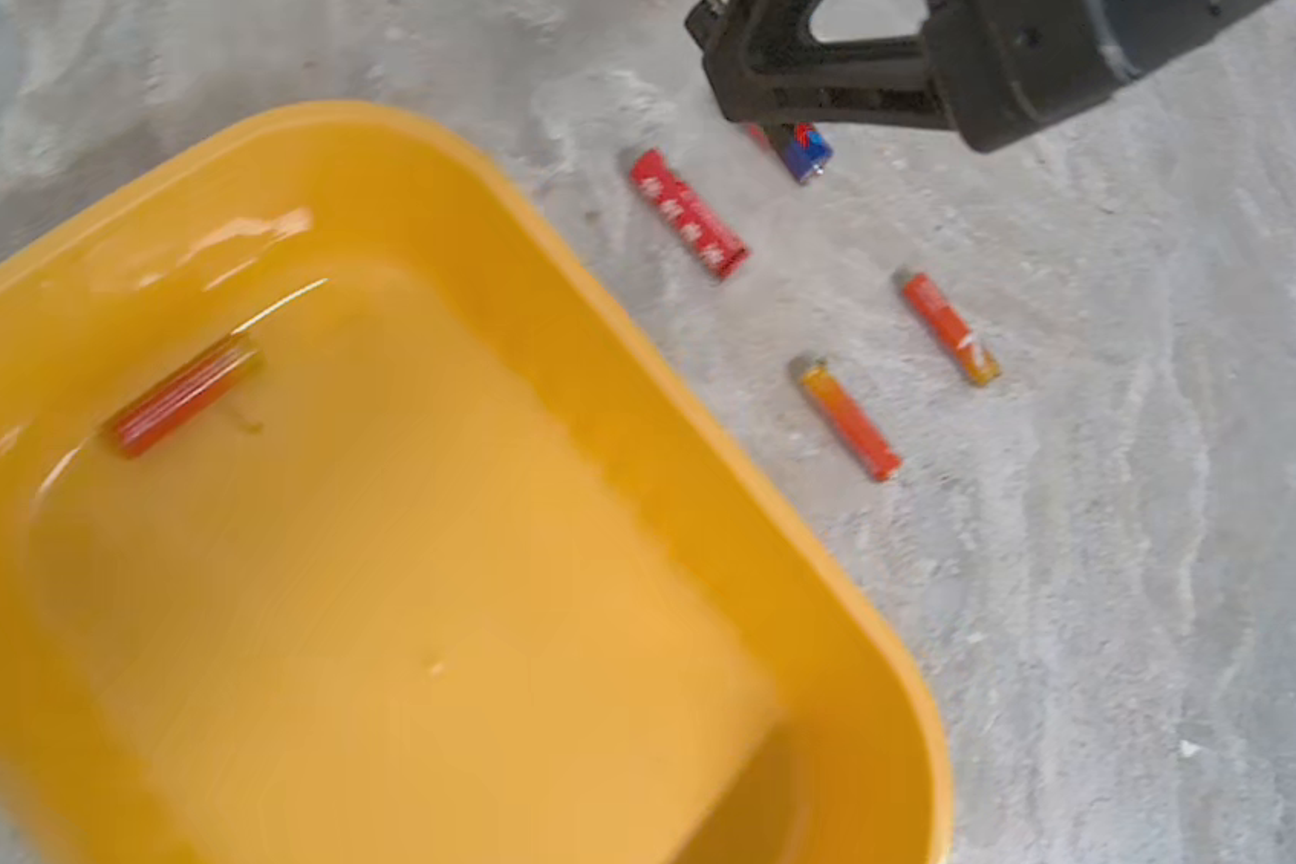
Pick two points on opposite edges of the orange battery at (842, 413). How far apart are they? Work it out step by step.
True size ≈ 4.5 cm
Endpoints: (800, 358), (891, 475)
Apparent size = √((891 − 800)² + (475 − 358)²) = 148 px
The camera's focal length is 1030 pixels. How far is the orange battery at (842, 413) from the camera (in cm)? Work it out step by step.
Distance = focal length × true size / apparent size = 1030 × 4.5 / 148 = 31.3 cm
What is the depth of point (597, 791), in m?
0.28
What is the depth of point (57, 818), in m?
0.21
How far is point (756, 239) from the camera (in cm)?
34.9
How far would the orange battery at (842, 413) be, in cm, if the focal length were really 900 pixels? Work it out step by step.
Distance = focal length × true size / apparent size = 900 × 4.5 / 148 = 27.4 cm
